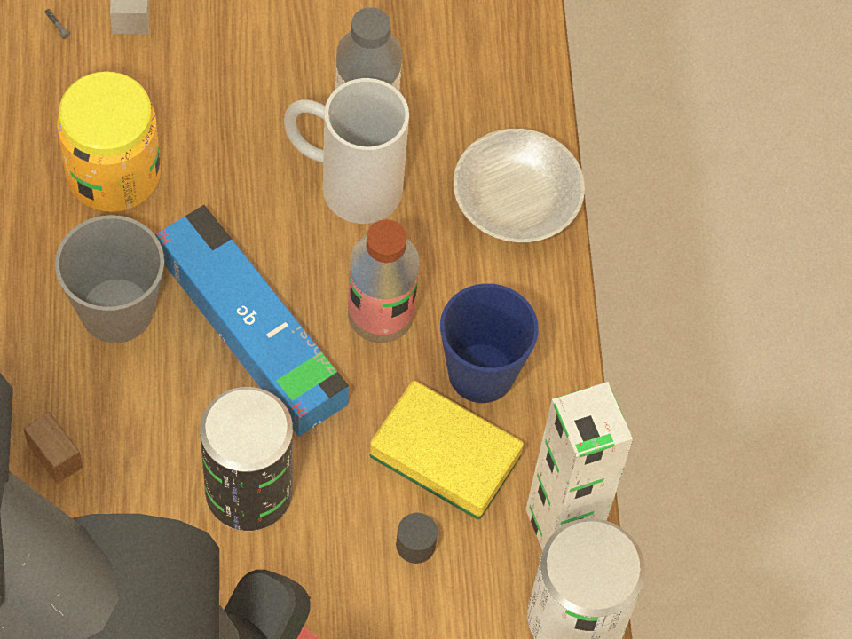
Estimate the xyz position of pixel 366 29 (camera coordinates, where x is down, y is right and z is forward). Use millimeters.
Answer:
(-224, -46, 1793)

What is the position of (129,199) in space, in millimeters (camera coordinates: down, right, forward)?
(-96, -236, 1850)

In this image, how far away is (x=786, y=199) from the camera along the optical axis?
9.075 feet

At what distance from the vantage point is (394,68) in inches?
71.89

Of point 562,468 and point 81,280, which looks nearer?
point 562,468

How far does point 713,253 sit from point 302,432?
1.052m

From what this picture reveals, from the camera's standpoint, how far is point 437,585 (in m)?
1.737

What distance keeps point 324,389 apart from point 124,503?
17.4cm

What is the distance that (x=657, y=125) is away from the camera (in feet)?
9.198

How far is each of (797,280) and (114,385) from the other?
45.05 inches

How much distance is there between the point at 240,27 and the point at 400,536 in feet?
1.596

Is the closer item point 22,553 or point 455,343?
point 22,553

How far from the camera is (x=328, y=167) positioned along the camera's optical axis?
1.827 meters

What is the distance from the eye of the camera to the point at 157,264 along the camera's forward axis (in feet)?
5.819

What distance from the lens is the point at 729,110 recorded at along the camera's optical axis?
281.9 cm

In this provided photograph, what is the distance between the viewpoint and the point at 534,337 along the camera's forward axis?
68.74 inches

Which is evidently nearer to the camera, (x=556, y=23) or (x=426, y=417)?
(x=426, y=417)
